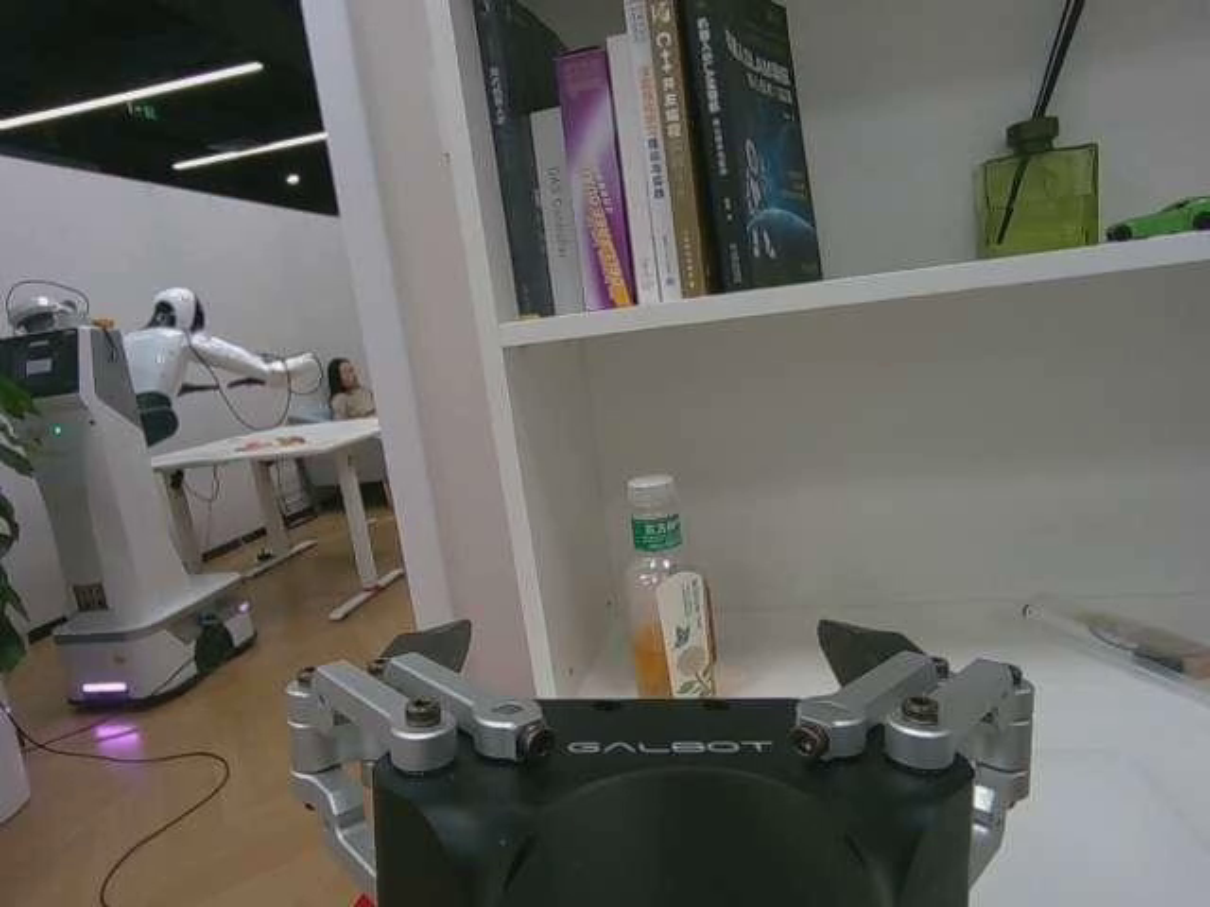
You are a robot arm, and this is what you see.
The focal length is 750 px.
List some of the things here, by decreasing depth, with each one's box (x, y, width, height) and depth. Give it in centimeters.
1. white table: [151, 418, 254, 202]; 322.3 cm
2. white robot: [125, 287, 196, 159]; 276.0 cm
3. white robot: [0, 291, 302, 412]; 246.4 cm
4. green plant: [0, 376, 36, 299]; 208.1 cm
5. green glass bottle: [977, 117, 123, 140]; 65.1 cm
6. white book: [531, 108, 53, 208]; 60.8 cm
7. dark blue book: [475, 0, 90, 317]; 60.1 cm
8. dark blue book: [683, 0, 139, 291]; 59.5 cm
9. purple book: [556, 49, 79, 261]; 58.4 cm
10. white book: [626, 0, 57, 302]; 58.1 cm
11. brown book: [650, 0, 63, 299]; 57.5 cm
12. white book: [607, 36, 55, 268]; 57.3 cm
13. white table: [579, 597, 631, 310]; 44.2 cm

